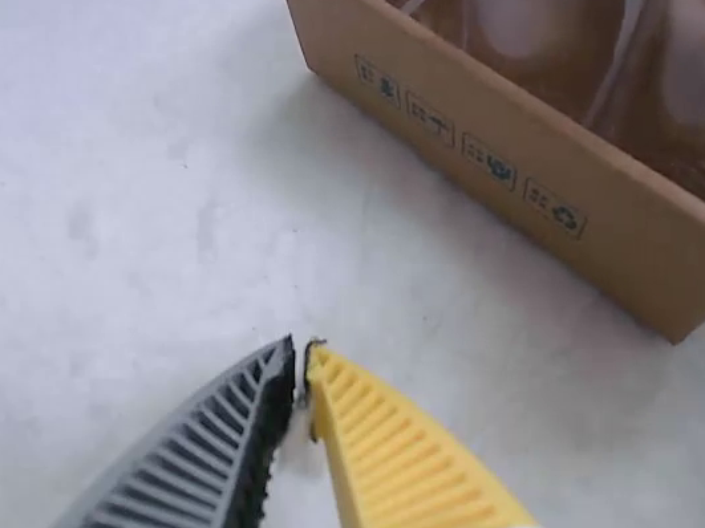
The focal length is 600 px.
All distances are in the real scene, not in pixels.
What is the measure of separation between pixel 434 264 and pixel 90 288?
113 mm

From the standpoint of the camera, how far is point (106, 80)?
243mm

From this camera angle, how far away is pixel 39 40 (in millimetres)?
261

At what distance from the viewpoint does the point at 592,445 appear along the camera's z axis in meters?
0.154

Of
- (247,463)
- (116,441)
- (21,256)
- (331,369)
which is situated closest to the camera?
(247,463)

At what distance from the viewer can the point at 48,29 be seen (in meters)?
0.264

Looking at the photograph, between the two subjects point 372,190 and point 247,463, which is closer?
point 247,463

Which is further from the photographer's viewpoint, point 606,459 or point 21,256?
point 21,256

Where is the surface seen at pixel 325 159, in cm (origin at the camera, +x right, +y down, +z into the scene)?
(-0.9, -3.6, 20.9)

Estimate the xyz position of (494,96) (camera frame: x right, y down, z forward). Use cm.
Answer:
(3.4, -4.1, 14.7)

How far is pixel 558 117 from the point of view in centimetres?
13.8

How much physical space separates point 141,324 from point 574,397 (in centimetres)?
12.9

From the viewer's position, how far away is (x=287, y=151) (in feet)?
0.697

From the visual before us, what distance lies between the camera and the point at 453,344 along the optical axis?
17.1cm

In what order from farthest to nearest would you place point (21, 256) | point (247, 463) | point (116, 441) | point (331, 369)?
point (21, 256) → point (116, 441) → point (331, 369) → point (247, 463)

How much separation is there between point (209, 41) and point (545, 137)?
0.522 ft

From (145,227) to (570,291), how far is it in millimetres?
139

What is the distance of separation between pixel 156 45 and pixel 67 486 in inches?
6.85

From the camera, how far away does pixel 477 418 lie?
0.527 feet

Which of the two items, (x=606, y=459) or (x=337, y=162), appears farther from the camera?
(x=337, y=162)

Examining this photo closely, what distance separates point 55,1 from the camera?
27.3 cm

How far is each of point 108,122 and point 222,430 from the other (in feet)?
0.559

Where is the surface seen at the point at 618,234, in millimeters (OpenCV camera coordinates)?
(64, -7, 146)
